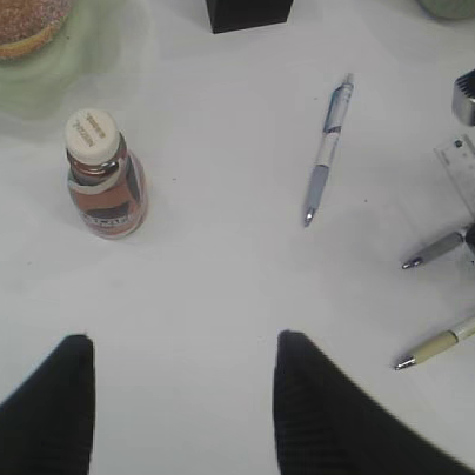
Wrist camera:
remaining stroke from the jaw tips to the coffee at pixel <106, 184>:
26 cm
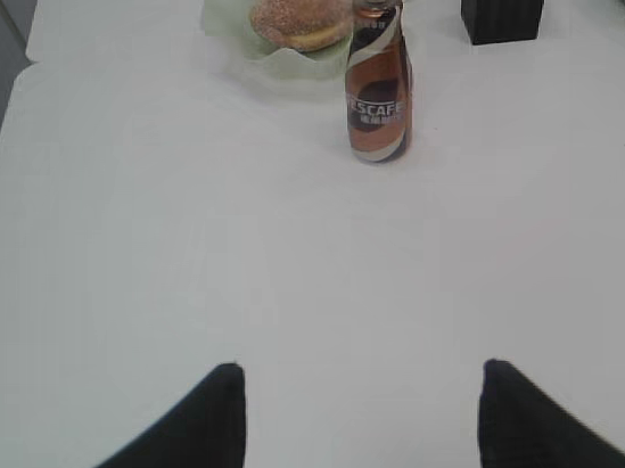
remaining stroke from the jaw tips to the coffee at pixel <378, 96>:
37 cm
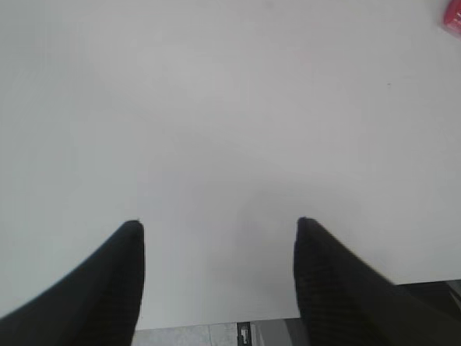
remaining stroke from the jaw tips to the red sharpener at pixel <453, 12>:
24 cm
